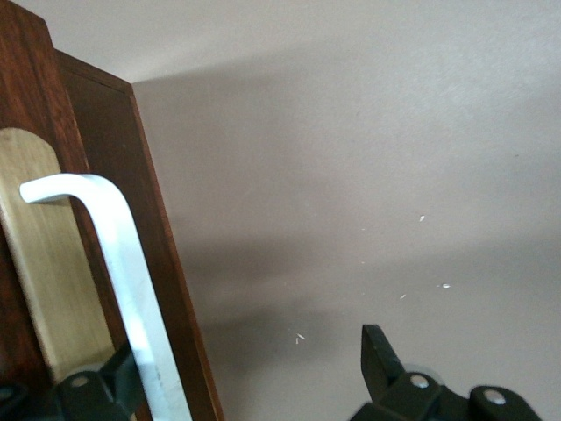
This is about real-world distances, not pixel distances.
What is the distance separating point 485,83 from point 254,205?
0.622 feet

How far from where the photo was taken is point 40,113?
0.464ft

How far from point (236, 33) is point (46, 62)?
5.92 inches

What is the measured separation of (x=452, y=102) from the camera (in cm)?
24.2

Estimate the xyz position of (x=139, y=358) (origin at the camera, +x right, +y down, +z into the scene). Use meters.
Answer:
(-0.052, 0.052, 0.122)

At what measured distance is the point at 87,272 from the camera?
0.14 m

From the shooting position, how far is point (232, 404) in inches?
11.71

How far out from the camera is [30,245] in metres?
0.12

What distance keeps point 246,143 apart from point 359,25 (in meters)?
0.12

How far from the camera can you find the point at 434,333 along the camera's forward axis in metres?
0.26

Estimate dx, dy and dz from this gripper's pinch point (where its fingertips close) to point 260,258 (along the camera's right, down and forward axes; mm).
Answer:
(-8, -26, 114)

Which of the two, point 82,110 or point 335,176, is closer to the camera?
point 82,110

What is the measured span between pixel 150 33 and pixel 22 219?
0.21 meters

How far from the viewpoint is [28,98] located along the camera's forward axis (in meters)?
0.14

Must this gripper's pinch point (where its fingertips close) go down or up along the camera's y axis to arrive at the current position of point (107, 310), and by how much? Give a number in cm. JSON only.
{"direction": "up", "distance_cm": 2.1}

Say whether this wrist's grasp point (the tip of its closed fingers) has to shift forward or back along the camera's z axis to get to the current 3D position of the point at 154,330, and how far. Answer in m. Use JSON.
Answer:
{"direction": "back", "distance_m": 0.041}

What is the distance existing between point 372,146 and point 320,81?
0.06 meters

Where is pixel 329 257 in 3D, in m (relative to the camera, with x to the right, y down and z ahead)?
(0.036, 0.034, 0.269)

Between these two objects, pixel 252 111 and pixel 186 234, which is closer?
pixel 252 111

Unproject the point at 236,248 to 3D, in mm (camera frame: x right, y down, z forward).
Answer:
(-39, 28, 281)

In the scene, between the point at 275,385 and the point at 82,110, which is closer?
the point at 82,110

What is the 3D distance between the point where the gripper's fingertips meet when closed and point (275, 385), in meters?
0.15

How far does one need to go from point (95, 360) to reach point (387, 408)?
110 mm

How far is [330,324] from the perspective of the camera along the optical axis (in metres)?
0.28

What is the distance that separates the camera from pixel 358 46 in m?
0.25
